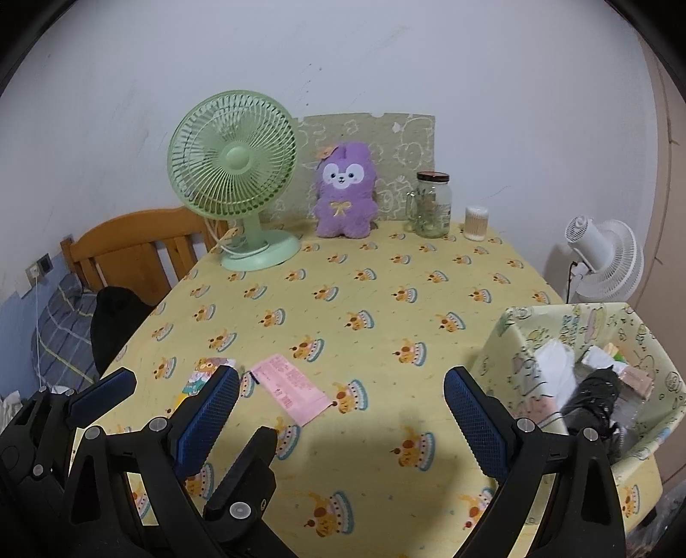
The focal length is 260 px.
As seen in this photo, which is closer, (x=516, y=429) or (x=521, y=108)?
(x=516, y=429)

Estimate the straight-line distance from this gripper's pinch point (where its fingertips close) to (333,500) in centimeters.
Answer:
12.4

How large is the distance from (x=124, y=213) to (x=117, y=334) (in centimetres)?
41.3

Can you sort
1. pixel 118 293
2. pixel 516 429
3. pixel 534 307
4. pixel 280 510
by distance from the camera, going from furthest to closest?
pixel 118 293 → pixel 534 307 → pixel 280 510 → pixel 516 429

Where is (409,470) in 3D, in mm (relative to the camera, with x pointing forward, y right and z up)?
(174, 55, -141)

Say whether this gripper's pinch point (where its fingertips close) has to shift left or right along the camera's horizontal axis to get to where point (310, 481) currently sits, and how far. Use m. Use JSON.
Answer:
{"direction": "left", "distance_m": 0.025}

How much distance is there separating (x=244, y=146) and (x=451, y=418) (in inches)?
16.95

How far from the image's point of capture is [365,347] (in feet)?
0.98

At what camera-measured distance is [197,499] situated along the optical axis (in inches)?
5.85

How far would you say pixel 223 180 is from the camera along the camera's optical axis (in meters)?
0.35

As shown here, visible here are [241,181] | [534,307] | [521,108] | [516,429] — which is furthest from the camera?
[521,108]

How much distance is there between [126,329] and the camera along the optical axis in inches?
23.95

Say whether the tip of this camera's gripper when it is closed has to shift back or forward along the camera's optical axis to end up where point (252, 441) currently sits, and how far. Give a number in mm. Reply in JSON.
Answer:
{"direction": "back", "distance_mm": 37}

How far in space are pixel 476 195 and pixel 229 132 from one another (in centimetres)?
60.0

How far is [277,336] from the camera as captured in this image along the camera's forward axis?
324mm

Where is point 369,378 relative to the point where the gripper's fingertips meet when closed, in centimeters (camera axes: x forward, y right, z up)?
(13.2, 2.8, -4.8)

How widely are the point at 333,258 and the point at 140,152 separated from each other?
2.311 ft

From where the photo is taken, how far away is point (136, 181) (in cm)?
59.2

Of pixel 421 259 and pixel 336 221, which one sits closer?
pixel 421 259

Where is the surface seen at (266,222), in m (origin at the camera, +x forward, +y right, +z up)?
(0.680, -0.204, 0.198)

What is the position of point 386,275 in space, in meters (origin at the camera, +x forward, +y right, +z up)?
(0.430, 0.075, 0.033)

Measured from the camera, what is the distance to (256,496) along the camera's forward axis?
0.07 metres

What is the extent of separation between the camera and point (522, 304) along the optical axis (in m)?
0.34

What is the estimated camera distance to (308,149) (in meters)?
0.57

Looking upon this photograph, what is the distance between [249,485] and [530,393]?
0.16 metres

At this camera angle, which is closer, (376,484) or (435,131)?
(376,484)

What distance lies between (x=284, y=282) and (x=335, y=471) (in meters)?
0.32
